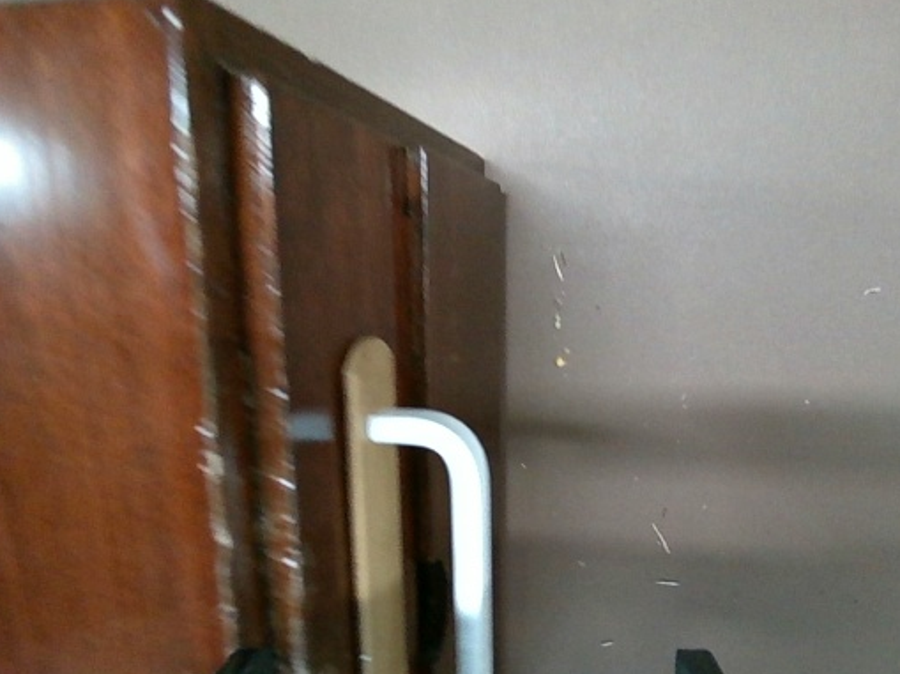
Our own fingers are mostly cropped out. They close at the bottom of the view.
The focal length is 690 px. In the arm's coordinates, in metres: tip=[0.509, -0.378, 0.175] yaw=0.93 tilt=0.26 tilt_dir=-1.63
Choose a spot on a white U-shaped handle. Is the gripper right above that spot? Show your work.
White U-shaped handle: pixel (469, 575)
Where the gripper would land: (578, 448)
Error right in the image ~ -0.010 m
Error up in the image ~ 0.009 m, ignoring height (the point only appears below the landing spot because of the viewpoint)
Image right, in the arm's axes = (cos(yaw), sin(yaw)) = (cos(0.93), sin(0.93)) = (0.598, 0.802)
Image up, in the arm's axes = (-sin(yaw), cos(yaw)) = (-0.802, 0.598)
Move = error right * image right + error up * image up = -0.010 * (0.598, 0.802) + 0.009 * (-0.802, 0.598) = (-0.013, -0.003) m
Goal = tip + move = (0.509, -0.378) + (-0.013, -0.003) = (0.496, -0.381) m
Distance to move = sqrt((-0.013)**2 + (-0.003)**2) = 0.013 m
Lined up (within 0.02 m)? 0.013 < 0.02, so yes
